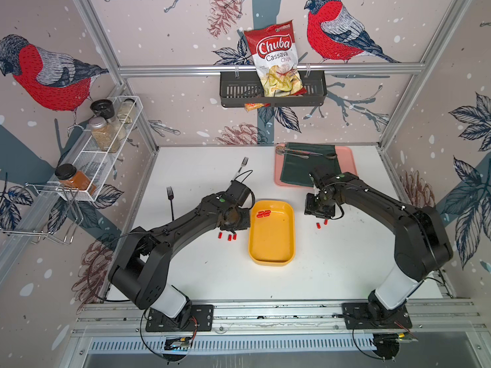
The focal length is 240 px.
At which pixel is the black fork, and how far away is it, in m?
(169, 190), 1.051 m
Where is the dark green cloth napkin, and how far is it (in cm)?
(302, 171), 111.9 cm
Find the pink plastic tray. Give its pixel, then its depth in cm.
(346, 156), 117.9 cm
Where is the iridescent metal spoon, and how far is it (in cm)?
(282, 151), 120.2 cm
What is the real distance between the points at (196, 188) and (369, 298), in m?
0.753
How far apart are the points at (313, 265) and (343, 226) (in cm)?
20.2
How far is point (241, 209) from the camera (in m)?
0.806
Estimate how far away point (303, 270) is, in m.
0.846
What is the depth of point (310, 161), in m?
1.164
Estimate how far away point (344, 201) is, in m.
0.647
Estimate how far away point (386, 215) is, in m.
0.523
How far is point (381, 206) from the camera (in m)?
0.540
